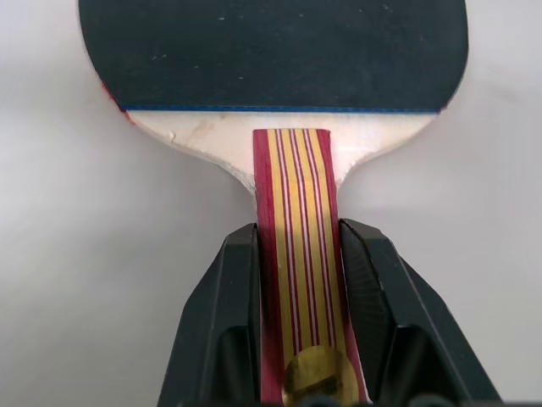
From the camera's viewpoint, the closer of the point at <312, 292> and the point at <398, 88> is the point at <312, 292>.
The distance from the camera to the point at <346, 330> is 8.4cm.
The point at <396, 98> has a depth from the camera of 11.4cm.
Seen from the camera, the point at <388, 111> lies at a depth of 11.3cm.
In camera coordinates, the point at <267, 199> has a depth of 9.2cm.
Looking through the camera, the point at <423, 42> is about 12.0cm away.
